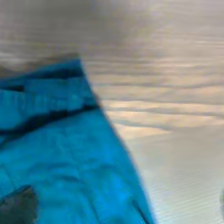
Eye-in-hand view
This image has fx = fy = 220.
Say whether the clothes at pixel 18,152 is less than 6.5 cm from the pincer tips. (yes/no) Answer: no
